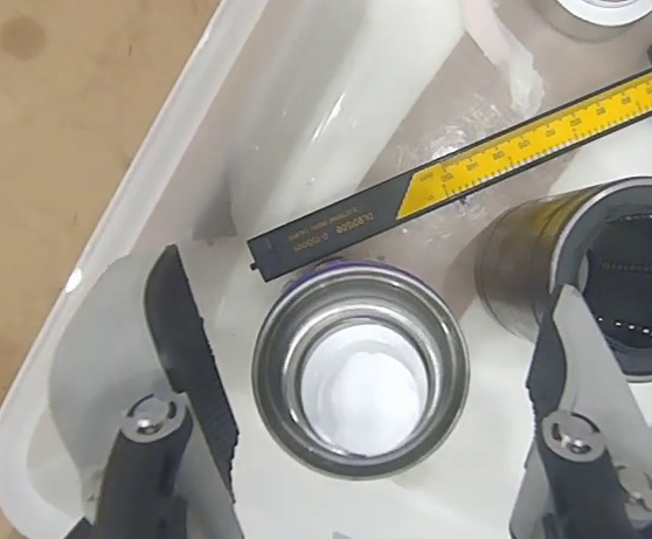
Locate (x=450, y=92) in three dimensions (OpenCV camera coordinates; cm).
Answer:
(4.5, -6.4, 20.1)

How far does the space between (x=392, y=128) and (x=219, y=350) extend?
101 mm

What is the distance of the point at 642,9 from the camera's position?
0.183 m

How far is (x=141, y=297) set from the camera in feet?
0.344

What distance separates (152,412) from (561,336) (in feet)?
0.257

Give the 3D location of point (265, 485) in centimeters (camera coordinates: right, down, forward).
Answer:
(-2.2, 8.0, 20.6)

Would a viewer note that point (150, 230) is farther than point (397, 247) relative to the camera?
No

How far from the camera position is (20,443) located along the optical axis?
10.9 centimetres

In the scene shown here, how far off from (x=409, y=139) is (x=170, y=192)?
0.114 metres

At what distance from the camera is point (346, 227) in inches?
7.61

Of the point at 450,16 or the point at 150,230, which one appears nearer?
the point at 150,230

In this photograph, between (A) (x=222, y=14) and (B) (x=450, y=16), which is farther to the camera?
(B) (x=450, y=16)

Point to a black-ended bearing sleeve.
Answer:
(623, 278)

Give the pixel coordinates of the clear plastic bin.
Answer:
(217, 46)

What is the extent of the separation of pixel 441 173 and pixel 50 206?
0.455 feet

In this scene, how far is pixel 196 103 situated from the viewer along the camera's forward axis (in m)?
0.107

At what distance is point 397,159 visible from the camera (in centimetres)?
20.2

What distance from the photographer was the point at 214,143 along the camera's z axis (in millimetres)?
119

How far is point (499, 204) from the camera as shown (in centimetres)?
20.1

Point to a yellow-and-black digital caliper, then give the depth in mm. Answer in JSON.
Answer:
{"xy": [564, 139], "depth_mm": 192}
